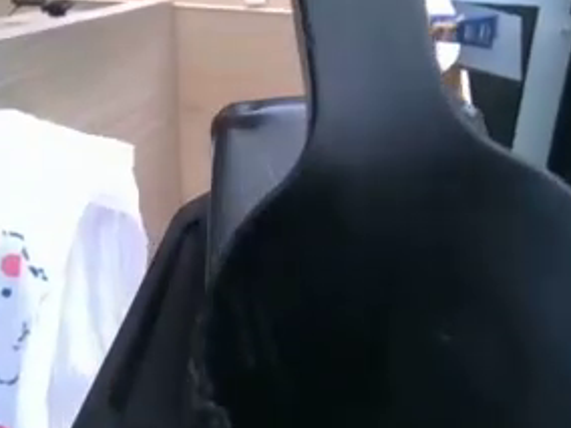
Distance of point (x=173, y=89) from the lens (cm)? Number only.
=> 76.9
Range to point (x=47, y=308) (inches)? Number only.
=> 14.7
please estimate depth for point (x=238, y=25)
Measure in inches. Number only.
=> 30.2
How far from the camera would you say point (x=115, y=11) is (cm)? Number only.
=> 60.3
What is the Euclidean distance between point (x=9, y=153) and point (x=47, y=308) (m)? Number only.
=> 0.092
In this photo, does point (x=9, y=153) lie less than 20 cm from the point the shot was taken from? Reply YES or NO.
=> NO
